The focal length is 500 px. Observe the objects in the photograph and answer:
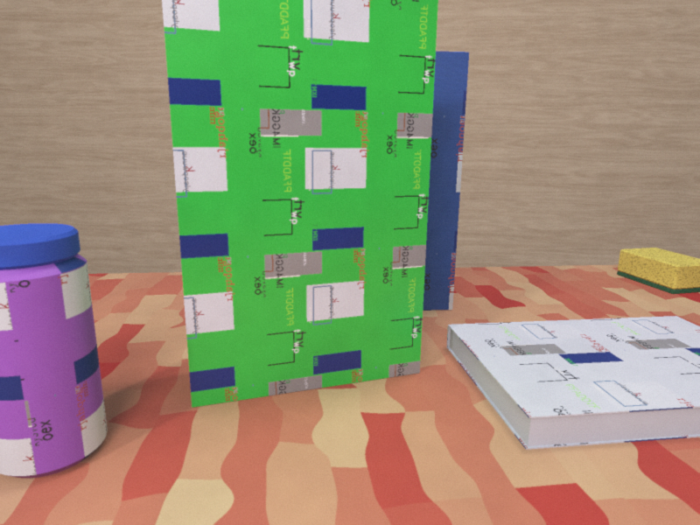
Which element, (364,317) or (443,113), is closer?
(364,317)

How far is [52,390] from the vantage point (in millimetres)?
272

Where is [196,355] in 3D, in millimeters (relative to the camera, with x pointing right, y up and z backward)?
(-108, -66, -349)

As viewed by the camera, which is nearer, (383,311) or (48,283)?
(48,283)

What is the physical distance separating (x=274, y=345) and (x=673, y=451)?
0.893ft

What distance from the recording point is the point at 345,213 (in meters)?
0.360

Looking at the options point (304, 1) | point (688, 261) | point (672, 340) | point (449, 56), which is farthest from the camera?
point (688, 261)

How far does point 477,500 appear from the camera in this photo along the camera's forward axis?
27.0 cm

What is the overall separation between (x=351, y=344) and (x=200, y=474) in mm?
145

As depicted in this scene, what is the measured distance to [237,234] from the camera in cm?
33.9

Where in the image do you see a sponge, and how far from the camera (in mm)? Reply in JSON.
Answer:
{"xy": [661, 269], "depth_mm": 652}

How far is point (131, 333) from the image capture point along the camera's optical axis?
1.610 feet

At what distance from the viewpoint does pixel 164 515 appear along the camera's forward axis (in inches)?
10.09

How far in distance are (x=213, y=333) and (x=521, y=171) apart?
2713mm

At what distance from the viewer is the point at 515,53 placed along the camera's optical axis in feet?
8.664

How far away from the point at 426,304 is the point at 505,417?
0.741 ft

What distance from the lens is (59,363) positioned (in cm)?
27.2

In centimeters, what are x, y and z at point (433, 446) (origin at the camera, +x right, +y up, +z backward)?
(5.3, -11.7, -31.6)

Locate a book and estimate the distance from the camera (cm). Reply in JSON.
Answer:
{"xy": [586, 378], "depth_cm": 36.0}
